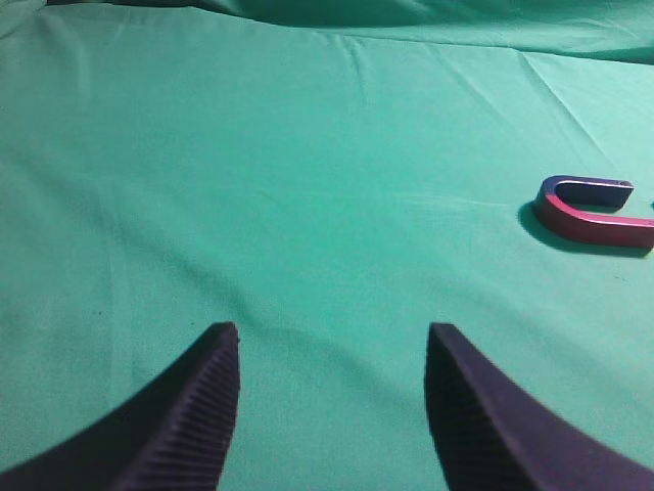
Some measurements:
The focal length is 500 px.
Find the depth of point 183,327. Report lengths in centimeters. Roughly is fine.
24
Checking: how far is point 175,24 from my camera right now, in centimeters? Roughly is fine.
54
What's the distance from my viewpoint to point 379,237, in centimeters? Roughly is fine.
31
How far into the scene is point 339,284, counting from the camera, in centimeters? Roughly is fine.
28
Quick one: depth of point 555,381, in centimeters? Roughly is fine.
24
